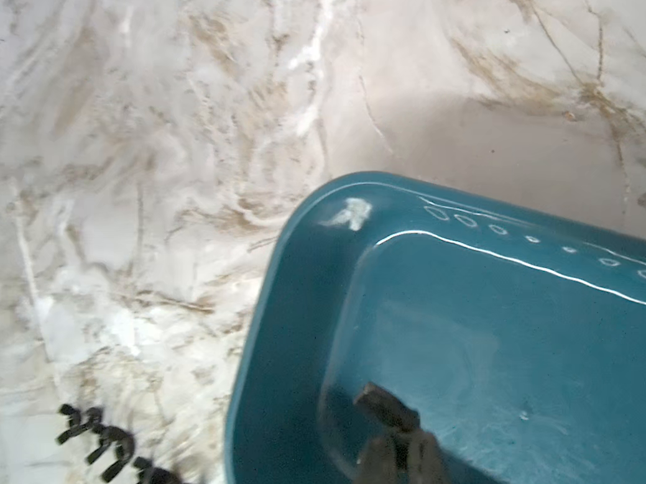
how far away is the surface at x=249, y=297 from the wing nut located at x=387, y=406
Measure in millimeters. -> about 214 mm
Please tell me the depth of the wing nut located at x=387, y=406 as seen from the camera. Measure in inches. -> about 3.6 in
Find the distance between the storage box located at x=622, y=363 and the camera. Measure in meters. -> about 0.170 m
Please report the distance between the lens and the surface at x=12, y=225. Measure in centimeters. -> about 45.5 cm
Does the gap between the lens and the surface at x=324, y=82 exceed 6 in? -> yes
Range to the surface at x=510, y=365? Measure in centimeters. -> about 19.7 cm
